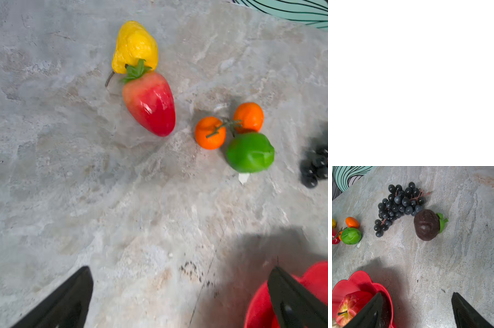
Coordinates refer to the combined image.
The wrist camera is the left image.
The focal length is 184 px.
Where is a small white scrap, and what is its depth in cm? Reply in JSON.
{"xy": [243, 177], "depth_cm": 27.0}
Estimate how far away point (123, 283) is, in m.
0.207
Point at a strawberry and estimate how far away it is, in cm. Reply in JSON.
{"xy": [150, 103], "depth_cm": 21.3}
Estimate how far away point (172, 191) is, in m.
0.242
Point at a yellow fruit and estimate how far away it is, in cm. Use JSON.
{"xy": [134, 45], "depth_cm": 21.6}
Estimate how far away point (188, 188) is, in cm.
24.7
